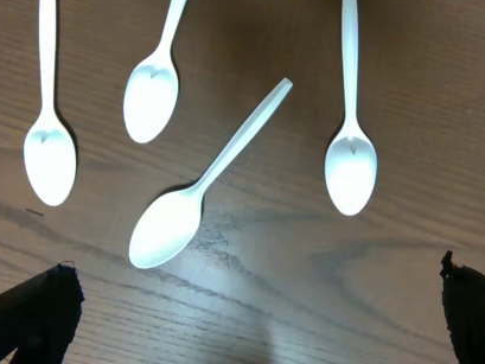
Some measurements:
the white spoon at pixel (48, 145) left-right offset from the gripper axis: Left 15.0 cm
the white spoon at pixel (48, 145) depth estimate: 27.5 cm
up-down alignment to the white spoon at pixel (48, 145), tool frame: Down 4.5 cm
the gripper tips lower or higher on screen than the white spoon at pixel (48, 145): Lower
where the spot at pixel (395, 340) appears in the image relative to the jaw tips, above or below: Below
